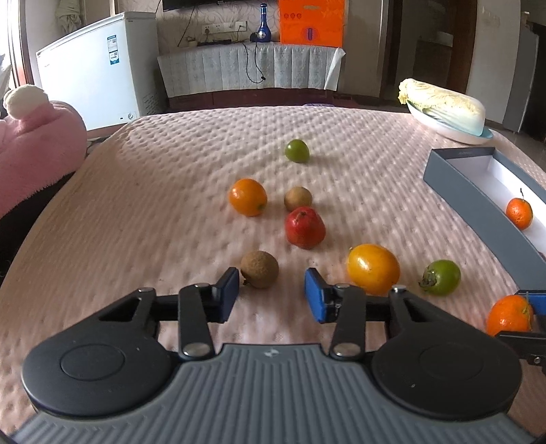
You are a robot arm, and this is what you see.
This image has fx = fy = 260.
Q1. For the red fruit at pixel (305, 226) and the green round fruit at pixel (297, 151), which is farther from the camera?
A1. The green round fruit

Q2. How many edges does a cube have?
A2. Twelve edges

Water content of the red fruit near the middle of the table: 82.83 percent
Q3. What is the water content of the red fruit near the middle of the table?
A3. The water content of the red fruit is 82.83 percent.

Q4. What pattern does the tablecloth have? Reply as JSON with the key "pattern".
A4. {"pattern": "thin stripes"}

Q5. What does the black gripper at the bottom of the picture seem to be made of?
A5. The gripper seems to be made of black plastic.

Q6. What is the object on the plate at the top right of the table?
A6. A pale yellow-green cabbage

